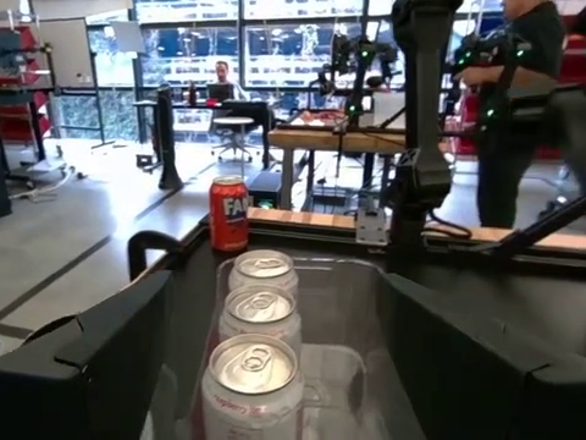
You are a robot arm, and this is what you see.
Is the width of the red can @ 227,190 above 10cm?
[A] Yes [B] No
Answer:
B
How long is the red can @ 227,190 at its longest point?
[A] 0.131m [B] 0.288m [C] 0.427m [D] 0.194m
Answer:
A
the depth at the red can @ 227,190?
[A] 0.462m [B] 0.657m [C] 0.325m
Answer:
B
